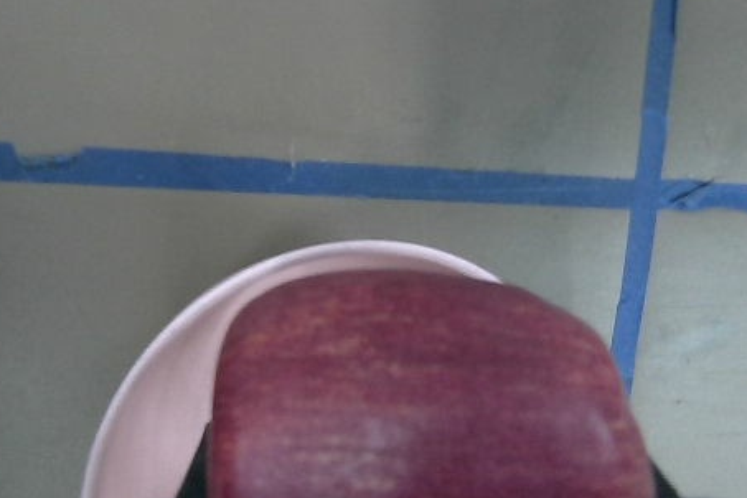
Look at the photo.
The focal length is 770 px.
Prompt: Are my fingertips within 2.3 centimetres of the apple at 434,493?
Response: No.

